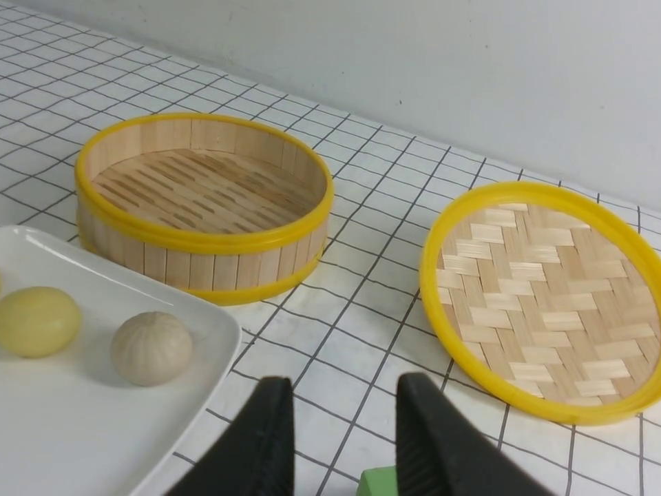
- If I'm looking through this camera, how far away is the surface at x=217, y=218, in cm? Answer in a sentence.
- The surface at x=217, y=218 is at a depth of 54.7 centimeters.
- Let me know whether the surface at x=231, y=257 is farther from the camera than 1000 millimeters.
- no
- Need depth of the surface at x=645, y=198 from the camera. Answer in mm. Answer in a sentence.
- The camera is separated from the surface at x=645, y=198 by 774 millimeters.
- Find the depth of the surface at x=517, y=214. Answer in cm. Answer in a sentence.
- Along the camera's viewing axis, the surface at x=517, y=214 is 56.3 centimeters out.
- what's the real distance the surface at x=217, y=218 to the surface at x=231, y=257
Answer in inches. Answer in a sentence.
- The surface at x=217, y=218 and the surface at x=231, y=257 sit about 3.5 inches from each other.
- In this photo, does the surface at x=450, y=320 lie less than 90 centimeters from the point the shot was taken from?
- yes
